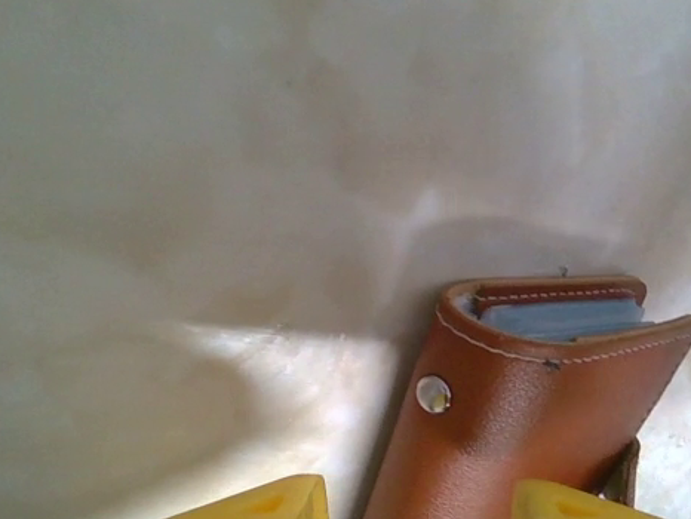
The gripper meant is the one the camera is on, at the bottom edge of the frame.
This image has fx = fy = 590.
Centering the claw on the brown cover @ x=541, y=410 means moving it 2 centimeters right and 1 centimeter up.
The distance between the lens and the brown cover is 10 centimeters.
